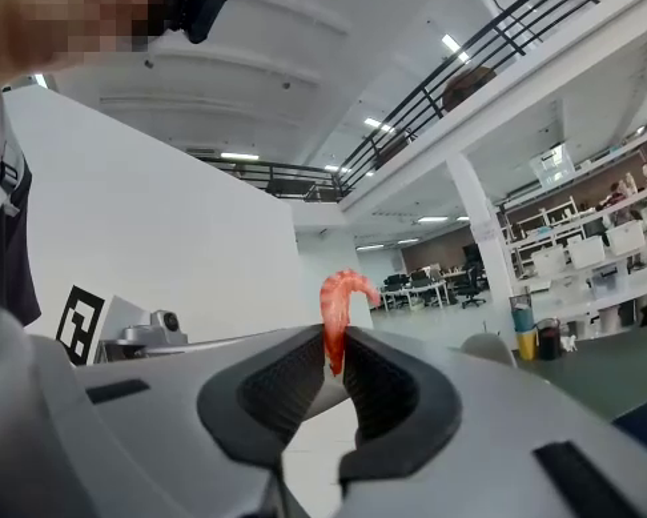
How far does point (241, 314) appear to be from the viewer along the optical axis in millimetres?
1396

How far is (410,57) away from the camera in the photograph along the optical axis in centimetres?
338.3

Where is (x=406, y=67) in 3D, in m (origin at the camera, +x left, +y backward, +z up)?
(-2.179, -3.687, 5.113)

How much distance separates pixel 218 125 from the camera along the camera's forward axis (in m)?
4.694

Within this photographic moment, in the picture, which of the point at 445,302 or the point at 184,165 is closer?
the point at 184,165

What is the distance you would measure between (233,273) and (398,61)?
6182mm

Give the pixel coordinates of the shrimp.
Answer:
(338, 305)

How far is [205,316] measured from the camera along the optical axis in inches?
49.00

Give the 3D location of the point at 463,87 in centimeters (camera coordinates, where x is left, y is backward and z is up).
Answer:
(-187.2, -173.2, 226.5)

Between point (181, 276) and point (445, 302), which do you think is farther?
point (445, 302)

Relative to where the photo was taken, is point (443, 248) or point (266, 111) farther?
point (443, 248)

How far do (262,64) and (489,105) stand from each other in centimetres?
450.1

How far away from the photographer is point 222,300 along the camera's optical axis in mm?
1340

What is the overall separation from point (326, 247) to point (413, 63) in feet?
18.480

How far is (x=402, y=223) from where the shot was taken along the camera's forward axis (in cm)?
520.1

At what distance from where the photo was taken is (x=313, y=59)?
3211mm

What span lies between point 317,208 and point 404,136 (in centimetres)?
209.4

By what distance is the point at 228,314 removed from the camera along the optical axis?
4.393 ft
